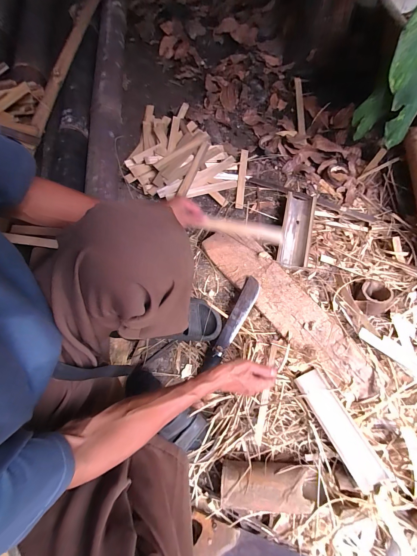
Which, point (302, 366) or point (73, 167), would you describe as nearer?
point (302, 366)

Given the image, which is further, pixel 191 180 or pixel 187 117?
pixel 187 117

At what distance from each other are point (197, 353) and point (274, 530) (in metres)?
0.40

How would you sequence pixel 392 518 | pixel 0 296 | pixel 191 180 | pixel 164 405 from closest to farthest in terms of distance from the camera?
pixel 0 296 < pixel 164 405 < pixel 392 518 < pixel 191 180

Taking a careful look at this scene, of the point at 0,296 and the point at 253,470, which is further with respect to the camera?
the point at 253,470

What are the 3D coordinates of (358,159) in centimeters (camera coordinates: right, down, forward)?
(47.2, -37.3, 83.6)

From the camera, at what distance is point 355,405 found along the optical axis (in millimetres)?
593

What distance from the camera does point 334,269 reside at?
0.73 meters

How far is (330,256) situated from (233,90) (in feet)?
2.38

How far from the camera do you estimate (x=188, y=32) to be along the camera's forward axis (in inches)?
45.45

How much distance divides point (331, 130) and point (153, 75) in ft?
2.34

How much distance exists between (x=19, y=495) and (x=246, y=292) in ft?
1.78

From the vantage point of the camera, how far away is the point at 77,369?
391 mm

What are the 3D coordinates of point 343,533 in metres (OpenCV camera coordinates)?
(0.280, 0.528, 0.549)

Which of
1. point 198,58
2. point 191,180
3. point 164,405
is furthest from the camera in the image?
point 198,58

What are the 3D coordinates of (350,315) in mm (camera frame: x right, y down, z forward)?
(367, 96, 686)

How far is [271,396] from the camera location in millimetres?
615

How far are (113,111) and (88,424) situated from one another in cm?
86.8

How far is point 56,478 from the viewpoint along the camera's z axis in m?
0.28

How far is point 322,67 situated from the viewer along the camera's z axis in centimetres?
96.5

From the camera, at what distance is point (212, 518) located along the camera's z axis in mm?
564

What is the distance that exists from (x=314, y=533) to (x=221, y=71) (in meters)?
1.42

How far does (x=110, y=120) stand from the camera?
32.08 inches
